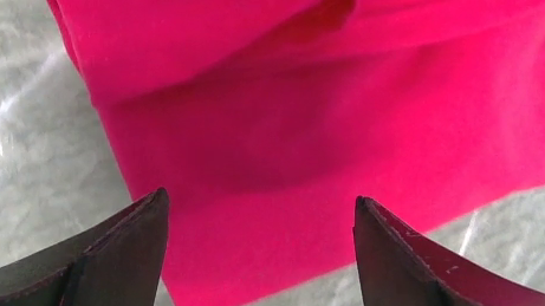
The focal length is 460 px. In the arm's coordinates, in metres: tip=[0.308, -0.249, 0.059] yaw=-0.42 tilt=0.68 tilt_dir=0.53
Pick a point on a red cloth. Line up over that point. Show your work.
Red cloth: pixel (297, 37)
Spot straight below the gripper: (230, 172)
Error right in the picture ≈ 0.017 m
Error up in the picture ≈ 0.051 m
Picture right, in the arm's axes = (cos(yaw), sin(yaw)) = (cos(-0.42), sin(-0.42)) = (0.913, -0.408)
Picture up, in the arm's axes = (-sin(yaw), cos(yaw)) = (0.408, 0.913)
Move = error right × picture right + error up × picture up = 0.017 × (0.913, -0.408) + 0.051 × (0.408, 0.913) = (0.036, 0.040) m
New position = tip + move = (0.308, -0.249) + (0.036, 0.040) = (0.344, -0.209) m
Length of the move = √(0.036² + 0.040²) = 0.054 m
Lined up to begin with (within 0.02 m)? 0.054 ≥ 0.02, so no
